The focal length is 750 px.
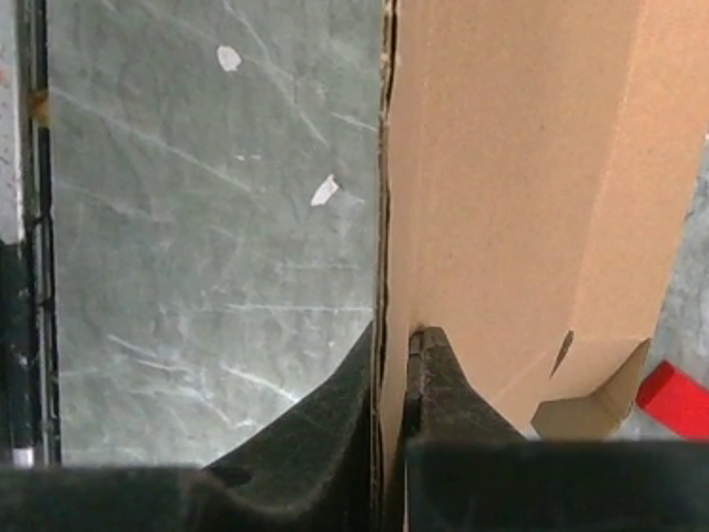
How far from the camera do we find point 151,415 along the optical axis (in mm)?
393

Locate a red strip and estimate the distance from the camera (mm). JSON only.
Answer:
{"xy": [700, 405], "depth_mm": 384}

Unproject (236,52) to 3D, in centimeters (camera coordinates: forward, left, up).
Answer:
(32.0, 4.9, 9.0)

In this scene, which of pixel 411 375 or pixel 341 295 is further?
pixel 341 295

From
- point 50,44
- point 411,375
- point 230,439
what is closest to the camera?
point 411,375

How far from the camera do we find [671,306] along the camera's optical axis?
0.37 m

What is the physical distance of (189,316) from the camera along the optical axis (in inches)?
14.59

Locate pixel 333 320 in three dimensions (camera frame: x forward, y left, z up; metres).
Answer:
(0.373, 0.010, -0.026)

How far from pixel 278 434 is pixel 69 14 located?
0.28m

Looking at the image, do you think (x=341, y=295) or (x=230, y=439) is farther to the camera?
(x=230, y=439)

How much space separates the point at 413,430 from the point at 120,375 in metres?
0.32

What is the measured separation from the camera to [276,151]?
33.8 centimetres

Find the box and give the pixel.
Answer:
(557, 65)

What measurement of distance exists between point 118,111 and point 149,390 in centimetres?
14.0

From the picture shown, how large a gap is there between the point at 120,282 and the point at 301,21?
147 millimetres

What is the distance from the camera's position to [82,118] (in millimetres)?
331

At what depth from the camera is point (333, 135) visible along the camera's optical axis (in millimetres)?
336

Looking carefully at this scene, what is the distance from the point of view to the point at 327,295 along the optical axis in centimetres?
36.8

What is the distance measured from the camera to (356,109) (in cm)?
33.1
